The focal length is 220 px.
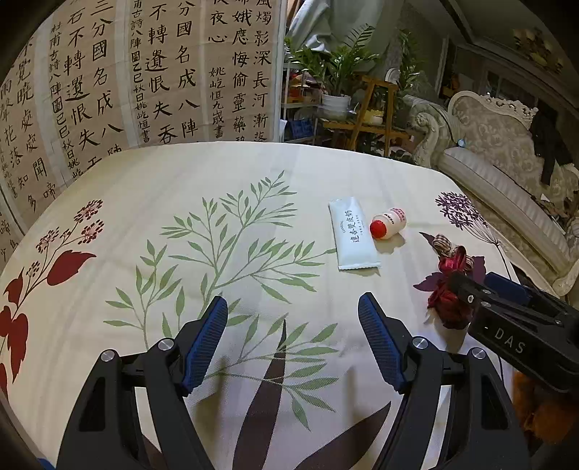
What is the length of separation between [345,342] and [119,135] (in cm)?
87.9

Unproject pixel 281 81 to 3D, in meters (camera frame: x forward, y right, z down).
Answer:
(0.792, -0.047, -0.714)

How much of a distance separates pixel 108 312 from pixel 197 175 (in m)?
0.213

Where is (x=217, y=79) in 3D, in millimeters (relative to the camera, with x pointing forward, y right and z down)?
(638, -285, -622)

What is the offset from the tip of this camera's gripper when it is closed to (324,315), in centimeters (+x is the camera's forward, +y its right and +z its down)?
(2.0, 2.3, 1.7)

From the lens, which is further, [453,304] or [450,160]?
[450,160]

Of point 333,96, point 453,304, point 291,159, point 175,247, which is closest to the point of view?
point 453,304

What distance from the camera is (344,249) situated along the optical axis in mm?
192

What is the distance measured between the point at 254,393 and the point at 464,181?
1.606 meters

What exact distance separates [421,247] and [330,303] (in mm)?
125

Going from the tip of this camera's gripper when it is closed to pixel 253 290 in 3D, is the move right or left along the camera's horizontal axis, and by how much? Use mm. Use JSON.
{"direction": "left", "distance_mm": 29}

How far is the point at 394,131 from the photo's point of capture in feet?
3.474

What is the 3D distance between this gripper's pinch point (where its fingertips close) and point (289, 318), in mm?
25

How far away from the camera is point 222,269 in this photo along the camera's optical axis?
17.2 cm

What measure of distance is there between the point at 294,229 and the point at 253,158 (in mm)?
171

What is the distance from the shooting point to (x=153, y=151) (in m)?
0.351

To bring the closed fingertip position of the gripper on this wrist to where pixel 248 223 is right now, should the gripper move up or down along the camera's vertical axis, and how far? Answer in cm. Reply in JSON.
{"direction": "up", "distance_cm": 5.4}

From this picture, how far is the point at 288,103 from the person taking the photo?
3.552 feet

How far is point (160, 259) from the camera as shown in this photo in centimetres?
17.2

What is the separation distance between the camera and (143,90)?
49.4 centimetres

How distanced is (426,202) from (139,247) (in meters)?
0.359

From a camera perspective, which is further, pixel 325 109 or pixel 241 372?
pixel 325 109

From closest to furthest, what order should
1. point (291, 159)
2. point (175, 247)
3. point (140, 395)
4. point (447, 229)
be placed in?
point (140, 395) < point (175, 247) < point (447, 229) < point (291, 159)

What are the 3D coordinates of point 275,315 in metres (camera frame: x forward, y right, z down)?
(0.149, -0.011, 0.050)

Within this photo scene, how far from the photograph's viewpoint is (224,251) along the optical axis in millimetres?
186

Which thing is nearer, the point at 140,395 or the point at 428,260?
the point at 140,395

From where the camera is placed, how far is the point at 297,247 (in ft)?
0.642
